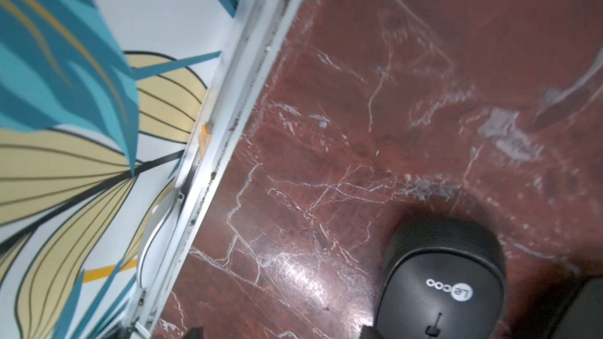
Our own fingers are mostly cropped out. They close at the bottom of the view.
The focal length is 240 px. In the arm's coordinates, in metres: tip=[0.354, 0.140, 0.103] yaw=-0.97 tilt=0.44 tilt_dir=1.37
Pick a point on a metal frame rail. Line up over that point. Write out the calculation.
Metal frame rail: pixel (220, 134)
Going straight down, the gripper lands at: (318, 252)
Error right in the image ≈ -0.088 m
Error up in the image ≈ 0.084 m
Image right, in the arm's axes = (cos(yaw), sin(yaw)) = (cos(-0.97), sin(-0.97)) = (0.565, -0.825)
Image up, in the arm's axes = (-sin(yaw), cos(yaw)) = (0.825, 0.565)
Move = error right * image right + error up * image up = -0.088 * (0.565, -0.825) + 0.084 * (0.825, 0.565) = (0.020, 0.120) m
Goal = tip + move = (0.354, 0.140) + (0.020, 0.120) = (0.374, 0.260) m
Distance to move = sqrt(0.020^2 + 0.120^2) = 0.122 m
Lined up before the move (within 0.02 m)? 0.122 >= 0.02, so no
